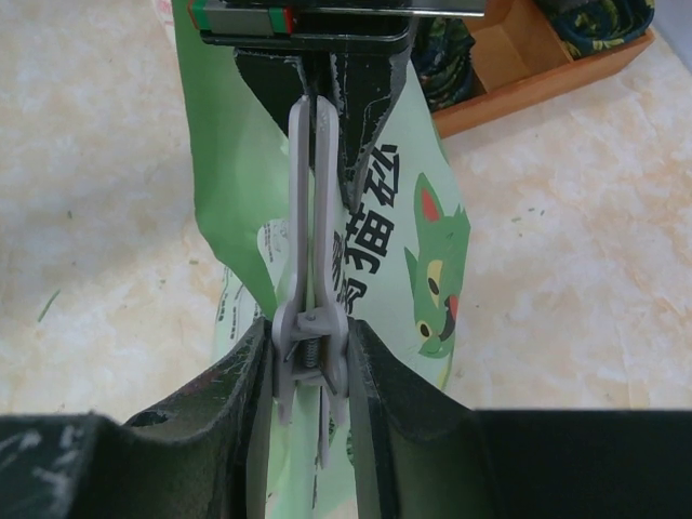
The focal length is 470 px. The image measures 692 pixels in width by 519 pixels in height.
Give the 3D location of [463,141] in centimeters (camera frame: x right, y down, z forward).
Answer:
(10.4, -10.5, 42.1)

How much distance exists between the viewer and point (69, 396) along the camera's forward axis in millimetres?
324

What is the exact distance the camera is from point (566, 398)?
0.372 meters

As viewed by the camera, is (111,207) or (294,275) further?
(111,207)

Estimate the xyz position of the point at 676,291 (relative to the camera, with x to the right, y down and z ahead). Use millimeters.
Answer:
(284, 28, 409)

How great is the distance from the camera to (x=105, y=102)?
0.387 m

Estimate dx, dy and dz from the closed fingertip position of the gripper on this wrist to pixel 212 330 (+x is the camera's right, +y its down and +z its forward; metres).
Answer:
(-0.092, 0.032, 0.201)

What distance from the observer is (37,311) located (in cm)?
33.6

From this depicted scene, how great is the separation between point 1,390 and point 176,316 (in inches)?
5.13

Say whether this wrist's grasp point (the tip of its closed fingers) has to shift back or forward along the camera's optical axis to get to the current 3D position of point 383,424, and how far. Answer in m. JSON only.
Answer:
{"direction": "back", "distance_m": 0.077}

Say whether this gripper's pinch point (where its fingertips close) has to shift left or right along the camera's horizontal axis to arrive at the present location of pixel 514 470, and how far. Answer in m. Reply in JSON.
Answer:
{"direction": "right", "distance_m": 0.021}

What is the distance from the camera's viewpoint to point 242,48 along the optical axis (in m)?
0.140

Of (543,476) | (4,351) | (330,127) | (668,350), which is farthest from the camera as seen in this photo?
(668,350)

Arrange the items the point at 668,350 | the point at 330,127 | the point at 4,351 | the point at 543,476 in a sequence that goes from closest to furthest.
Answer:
the point at 543,476
the point at 330,127
the point at 4,351
the point at 668,350

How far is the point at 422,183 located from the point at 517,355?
0.205m

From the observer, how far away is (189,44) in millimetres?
142

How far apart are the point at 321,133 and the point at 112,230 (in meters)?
0.286

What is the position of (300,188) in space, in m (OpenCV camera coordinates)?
(-0.013, -0.020, 0.129)

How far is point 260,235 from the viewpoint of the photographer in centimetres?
18.0

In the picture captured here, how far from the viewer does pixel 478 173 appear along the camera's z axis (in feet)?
1.360

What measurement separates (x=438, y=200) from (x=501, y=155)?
0.664ft

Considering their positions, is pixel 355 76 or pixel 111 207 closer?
pixel 355 76

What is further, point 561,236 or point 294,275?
point 561,236

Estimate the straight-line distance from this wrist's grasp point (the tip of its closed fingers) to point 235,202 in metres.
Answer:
0.060

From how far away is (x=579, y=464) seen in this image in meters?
0.032

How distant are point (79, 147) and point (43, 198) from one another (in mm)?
50

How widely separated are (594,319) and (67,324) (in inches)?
16.37
